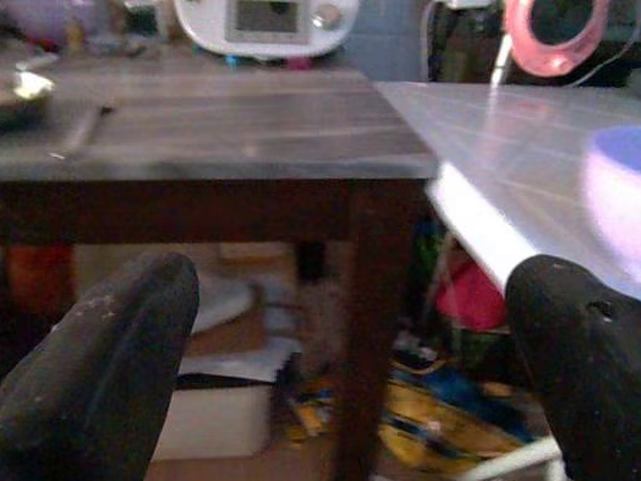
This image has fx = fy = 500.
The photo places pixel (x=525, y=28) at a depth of 66.8 cm.
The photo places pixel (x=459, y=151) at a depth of 43.2 cm.
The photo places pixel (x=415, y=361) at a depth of 85.5 cm.
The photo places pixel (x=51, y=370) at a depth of 6.1 cm.
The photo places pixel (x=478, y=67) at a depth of 83.2 cm.
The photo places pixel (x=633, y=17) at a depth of 70.1 cm.
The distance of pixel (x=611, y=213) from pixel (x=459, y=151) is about 22.2 cm.
